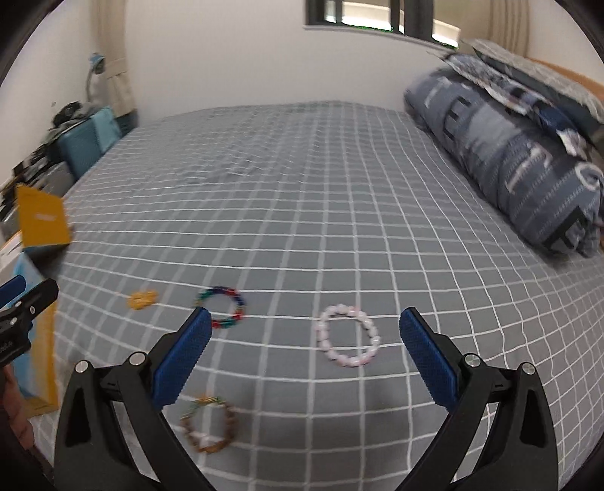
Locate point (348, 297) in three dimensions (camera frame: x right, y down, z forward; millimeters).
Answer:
(49, 62, 275)

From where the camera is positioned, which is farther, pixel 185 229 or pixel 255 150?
pixel 255 150

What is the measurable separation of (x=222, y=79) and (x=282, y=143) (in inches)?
22.53

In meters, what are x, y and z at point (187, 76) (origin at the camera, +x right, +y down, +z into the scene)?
(-0.587, -0.824, 0.794)

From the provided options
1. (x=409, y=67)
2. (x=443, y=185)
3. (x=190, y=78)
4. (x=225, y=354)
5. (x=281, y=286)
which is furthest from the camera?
(x=190, y=78)

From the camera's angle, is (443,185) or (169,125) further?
(169,125)

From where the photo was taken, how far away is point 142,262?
0.313 meters

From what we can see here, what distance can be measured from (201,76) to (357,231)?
1.070 metres

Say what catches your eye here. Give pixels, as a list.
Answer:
- rolled blue-grey duvet (521, 166)

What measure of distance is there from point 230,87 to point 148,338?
3.530ft

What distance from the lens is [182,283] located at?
28.6cm

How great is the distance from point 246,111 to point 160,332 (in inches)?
37.11

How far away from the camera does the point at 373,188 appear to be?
0.492 m

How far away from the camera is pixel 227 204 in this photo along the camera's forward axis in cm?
43.6

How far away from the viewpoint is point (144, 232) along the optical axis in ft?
1.221

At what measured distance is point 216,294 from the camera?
0.278 m

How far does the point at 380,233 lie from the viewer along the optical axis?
372 millimetres

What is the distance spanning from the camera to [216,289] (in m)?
0.278
